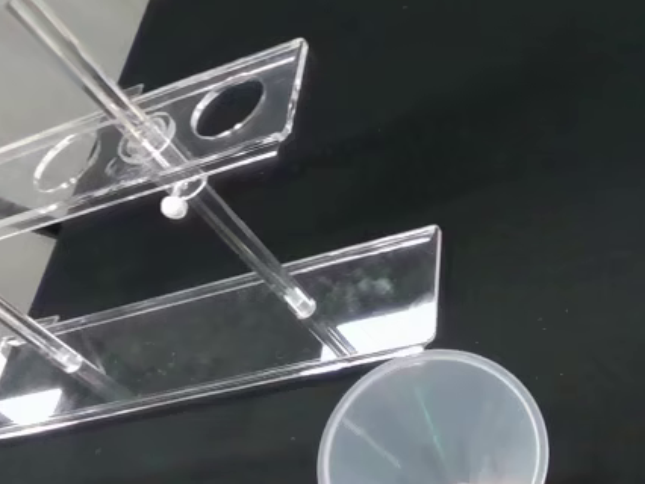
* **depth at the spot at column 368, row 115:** 75.6 cm
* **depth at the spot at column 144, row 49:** 102.9 cm
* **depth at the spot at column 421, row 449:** 40.1 cm
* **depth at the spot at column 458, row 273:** 60.4 cm
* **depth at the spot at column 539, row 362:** 53.0 cm
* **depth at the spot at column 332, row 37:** 85.4 cm
